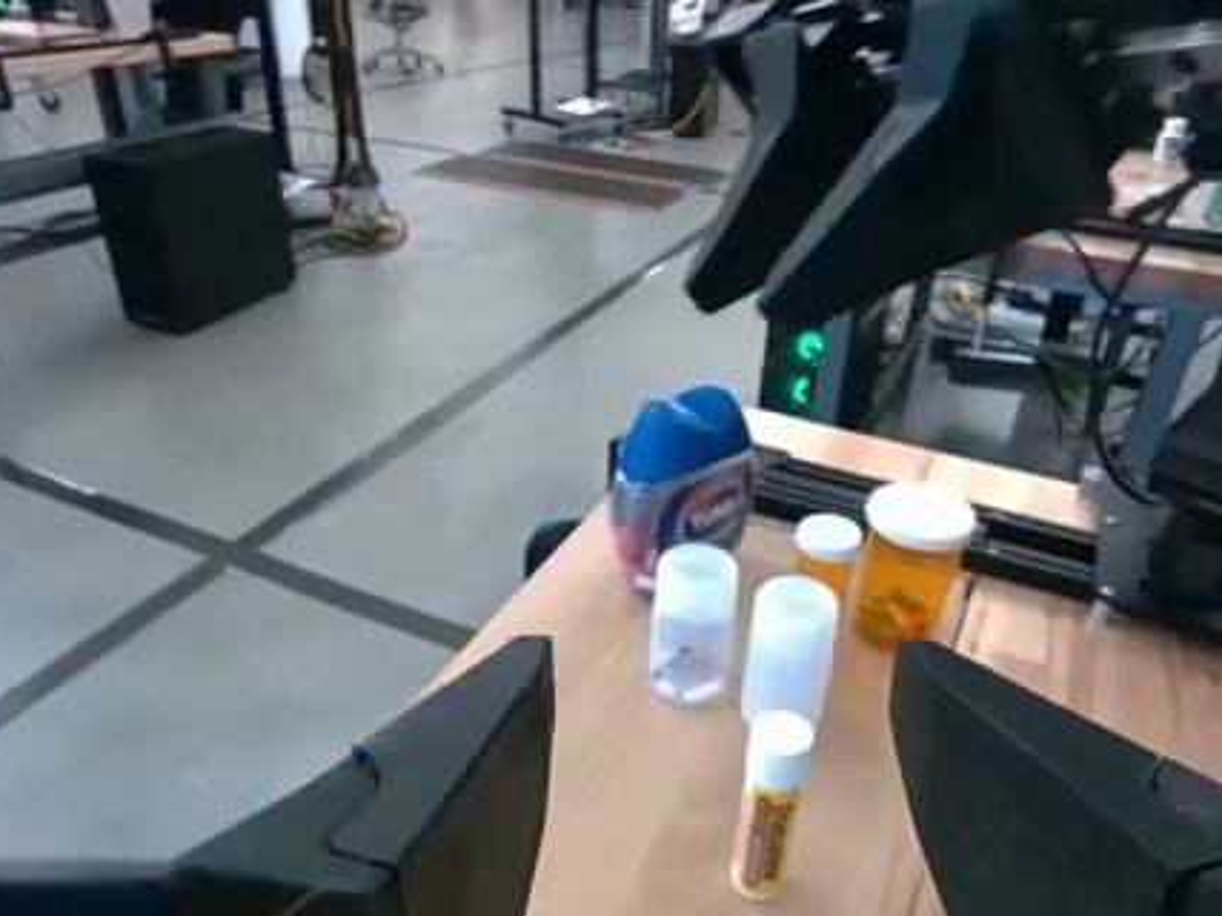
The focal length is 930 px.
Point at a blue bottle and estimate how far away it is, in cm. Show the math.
Position in the image: (685, 453)
Opposite edges: (611, 488), (751, 488)
Size in pixels = 751 - 611 = 140 px
Physical size ≈ 6.6 cm
Depth = focal length · physical size / size in pixels = 930 · 6.6 / 140 = 43.8 cm
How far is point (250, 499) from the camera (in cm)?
236.7
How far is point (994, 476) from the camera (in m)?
0.861
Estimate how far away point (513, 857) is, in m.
0.086
